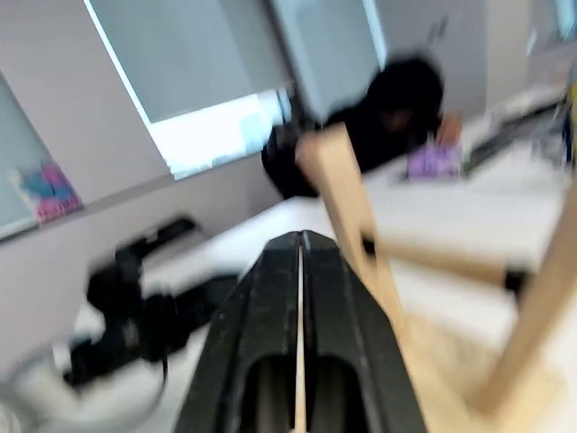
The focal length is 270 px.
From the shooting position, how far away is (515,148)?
73.2 centimetres

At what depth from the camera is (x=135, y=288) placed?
223 millimetres

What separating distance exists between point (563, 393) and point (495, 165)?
62.6 centimetres

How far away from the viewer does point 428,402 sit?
201mm

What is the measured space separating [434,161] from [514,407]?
668 millimetres

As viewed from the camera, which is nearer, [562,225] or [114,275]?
[562,225]

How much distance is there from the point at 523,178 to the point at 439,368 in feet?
1.73

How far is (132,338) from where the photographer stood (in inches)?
8.44

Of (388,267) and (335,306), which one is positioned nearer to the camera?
(335,306)

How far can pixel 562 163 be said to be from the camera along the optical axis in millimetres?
556

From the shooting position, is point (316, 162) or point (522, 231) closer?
point (316, 162)

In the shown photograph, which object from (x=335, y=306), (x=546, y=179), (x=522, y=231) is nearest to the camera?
(x=335, y=306)

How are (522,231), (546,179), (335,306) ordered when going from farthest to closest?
(546,179) > (522,231) > (335,306)

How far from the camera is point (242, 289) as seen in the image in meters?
0.07

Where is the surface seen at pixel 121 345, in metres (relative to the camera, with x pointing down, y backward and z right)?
(0.092, -0.219, -0.136)

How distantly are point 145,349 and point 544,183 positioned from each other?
2.210 feet

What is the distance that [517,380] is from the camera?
0.15 meters

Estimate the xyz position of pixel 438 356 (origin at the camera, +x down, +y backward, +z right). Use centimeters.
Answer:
(10.7, -23.3, 12.4)

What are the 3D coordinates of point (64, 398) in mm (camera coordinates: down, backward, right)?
(143, -230, -194)

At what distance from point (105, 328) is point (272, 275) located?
223 mm

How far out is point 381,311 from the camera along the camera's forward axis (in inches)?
2.45

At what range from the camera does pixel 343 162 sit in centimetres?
23.3

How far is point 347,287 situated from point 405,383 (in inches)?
0.87
